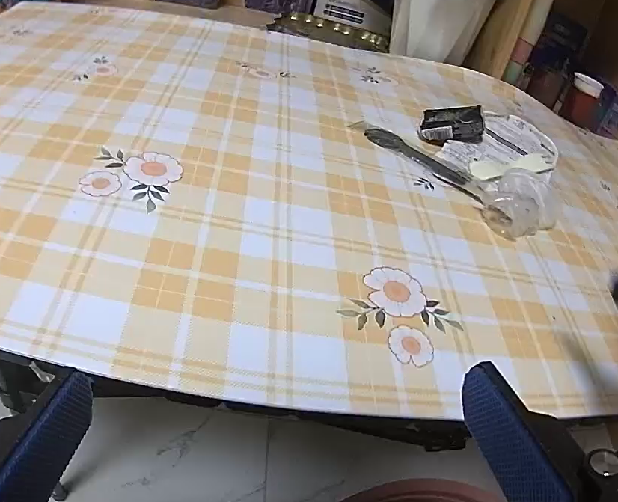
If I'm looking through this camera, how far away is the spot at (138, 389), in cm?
18.2 centimetres.
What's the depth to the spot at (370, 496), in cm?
31.8 centimetres.
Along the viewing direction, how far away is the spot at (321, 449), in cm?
69.0 centimetres.
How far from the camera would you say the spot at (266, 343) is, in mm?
212 millimetres.
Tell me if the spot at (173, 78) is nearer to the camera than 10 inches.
No.
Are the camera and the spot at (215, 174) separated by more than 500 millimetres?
No.
